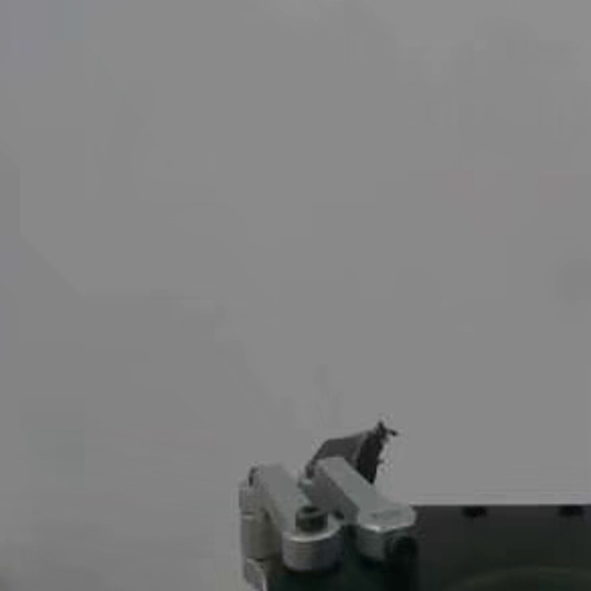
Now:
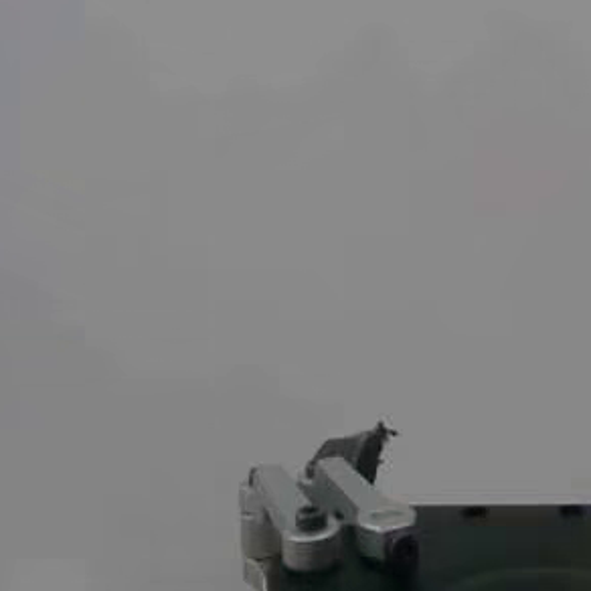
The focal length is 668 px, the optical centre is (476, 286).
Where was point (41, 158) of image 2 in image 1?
[4, 71]
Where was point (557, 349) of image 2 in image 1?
[480, 355]
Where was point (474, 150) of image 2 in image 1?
[438, 154]
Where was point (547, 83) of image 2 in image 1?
[518, 106]
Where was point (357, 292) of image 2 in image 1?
[300, 266]
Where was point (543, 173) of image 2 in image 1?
[498, 189]
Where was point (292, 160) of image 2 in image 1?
[261, 127]
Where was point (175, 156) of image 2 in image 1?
[144, 98]
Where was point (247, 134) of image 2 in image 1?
[222, 92]
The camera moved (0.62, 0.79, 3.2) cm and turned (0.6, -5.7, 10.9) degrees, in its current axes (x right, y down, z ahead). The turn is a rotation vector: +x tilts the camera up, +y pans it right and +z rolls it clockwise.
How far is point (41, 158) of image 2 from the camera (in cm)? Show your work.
Same point in image 1: (4, 71)
Lens distortion: too large to triangulate
Depth: about 62.5 cm
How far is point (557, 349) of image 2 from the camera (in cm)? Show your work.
Same point in image 1: (480, 355)
Lens distortion: small
With the camera's turn undone = (480, 355) rotated by (-0.6, 5.7, -10.9) degrees = (560, 354)
Disparity in y = 354 - 349 = 5 px, too small to triangulate
Depth: about 62.5 cm
